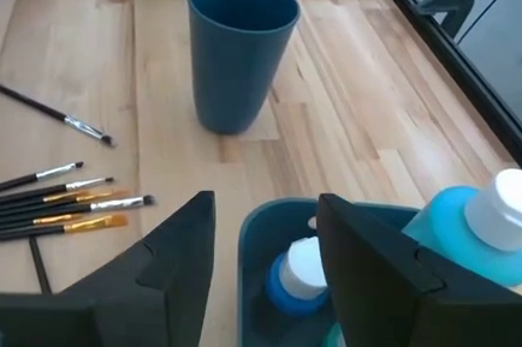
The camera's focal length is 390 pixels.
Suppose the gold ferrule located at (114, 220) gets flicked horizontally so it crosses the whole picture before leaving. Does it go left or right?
Right.
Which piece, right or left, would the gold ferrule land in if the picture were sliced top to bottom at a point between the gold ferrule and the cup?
Left.
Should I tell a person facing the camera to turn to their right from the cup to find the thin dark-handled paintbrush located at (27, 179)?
Yes.
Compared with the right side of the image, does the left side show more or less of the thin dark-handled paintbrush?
More.
